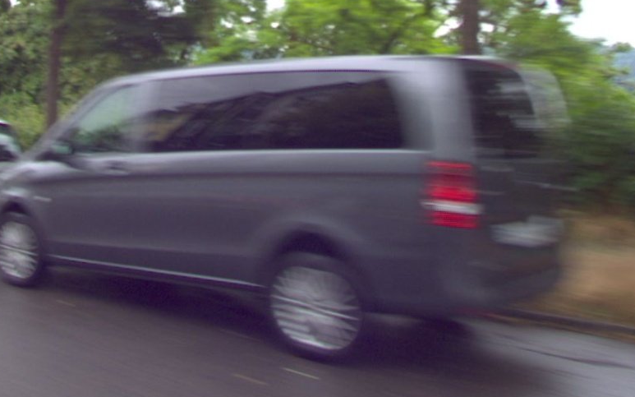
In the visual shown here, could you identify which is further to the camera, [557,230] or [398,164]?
[557,230]

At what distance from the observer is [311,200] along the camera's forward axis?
5.21m

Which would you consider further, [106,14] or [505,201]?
[106,14]

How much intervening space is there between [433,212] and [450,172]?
0.24 meters

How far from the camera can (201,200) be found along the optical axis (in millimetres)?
5697

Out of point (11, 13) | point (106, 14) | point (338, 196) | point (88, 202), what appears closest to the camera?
point (338, 196)

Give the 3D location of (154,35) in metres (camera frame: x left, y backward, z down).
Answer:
(2.14, -10.57, -2.08)

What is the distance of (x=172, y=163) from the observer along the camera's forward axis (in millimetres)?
5905

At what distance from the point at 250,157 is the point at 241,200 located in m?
0.29

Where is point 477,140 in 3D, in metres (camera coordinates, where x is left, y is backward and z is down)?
(-0.87, -4.84, -0.33)

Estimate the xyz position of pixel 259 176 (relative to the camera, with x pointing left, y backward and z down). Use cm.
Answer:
(38, -546, -14)

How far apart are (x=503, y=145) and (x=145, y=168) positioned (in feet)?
8.36

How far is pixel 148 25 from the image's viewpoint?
33.9 feet

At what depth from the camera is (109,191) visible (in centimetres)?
632

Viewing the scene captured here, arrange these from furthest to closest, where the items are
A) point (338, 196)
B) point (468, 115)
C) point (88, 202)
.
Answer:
point (88, 202)
point (338, 196)
point (468, 115)

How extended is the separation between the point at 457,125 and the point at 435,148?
172 mm

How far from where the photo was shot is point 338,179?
5110mm

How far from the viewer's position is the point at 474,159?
4705mm

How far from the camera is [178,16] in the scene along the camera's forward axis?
1059 centimetres

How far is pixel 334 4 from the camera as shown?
16.5 metres

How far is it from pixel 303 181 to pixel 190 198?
0.96 meters

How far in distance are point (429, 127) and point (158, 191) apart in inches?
81.8
